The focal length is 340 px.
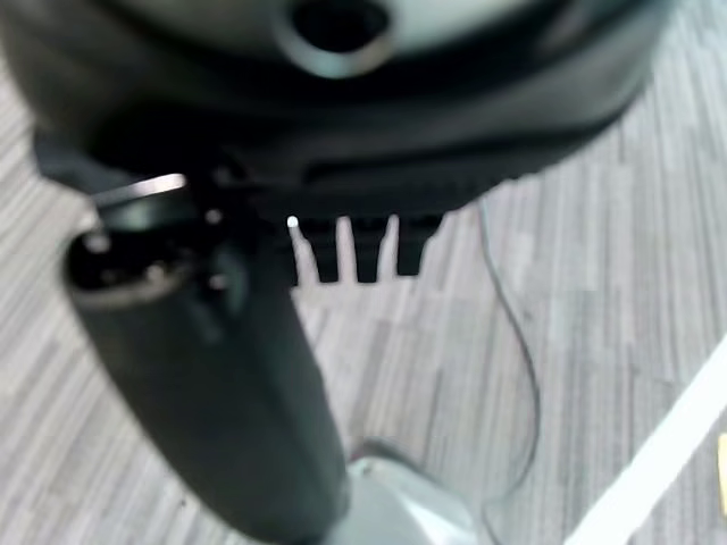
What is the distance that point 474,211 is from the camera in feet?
2.540

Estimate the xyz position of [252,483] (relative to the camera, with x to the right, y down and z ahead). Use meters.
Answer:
(-0.027, 0.049, 0.084)

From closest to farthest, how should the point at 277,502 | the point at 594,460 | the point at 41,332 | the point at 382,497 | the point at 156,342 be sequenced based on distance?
the point at 156,342 → the point at 277,502 → the point at 382,497 → the point at 594,460 → the point at 41,332

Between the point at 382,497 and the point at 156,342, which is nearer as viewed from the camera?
the point at 156,342

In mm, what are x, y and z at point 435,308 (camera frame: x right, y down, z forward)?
(149, 48, 684)

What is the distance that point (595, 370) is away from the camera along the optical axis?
0.583 m

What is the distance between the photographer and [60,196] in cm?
108.5

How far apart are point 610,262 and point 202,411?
31.28 inches

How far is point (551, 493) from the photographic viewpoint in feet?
1.695

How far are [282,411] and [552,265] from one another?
2.393 feet

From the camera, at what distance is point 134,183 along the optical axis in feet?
0.199

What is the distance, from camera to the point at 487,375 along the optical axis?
23.95 inches

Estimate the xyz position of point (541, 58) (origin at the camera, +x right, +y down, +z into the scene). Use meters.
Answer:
(0.023, -0.029, 0.044)

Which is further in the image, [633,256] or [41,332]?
[41,332]

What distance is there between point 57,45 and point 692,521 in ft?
2.478

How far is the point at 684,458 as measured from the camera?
0.504 metres

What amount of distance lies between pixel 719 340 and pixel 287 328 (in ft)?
2.605

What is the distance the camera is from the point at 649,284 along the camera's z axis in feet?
2.087

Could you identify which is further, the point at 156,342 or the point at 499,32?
the point at 156,342

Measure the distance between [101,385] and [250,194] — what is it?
0.893m

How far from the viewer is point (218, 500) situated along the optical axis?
85mm

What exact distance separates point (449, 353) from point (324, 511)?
1.857ft

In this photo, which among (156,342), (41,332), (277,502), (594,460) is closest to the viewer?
(156,342)
